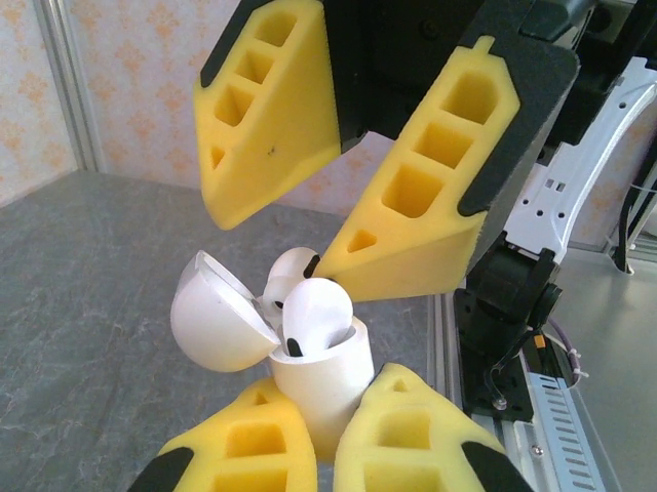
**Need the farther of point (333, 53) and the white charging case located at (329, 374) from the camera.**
Point (333, 53) is the farther one.

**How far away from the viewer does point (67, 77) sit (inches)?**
Close to 29.1 inches.

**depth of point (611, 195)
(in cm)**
Close to 66.8 centimeters.

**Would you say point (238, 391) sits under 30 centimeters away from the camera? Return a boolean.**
False

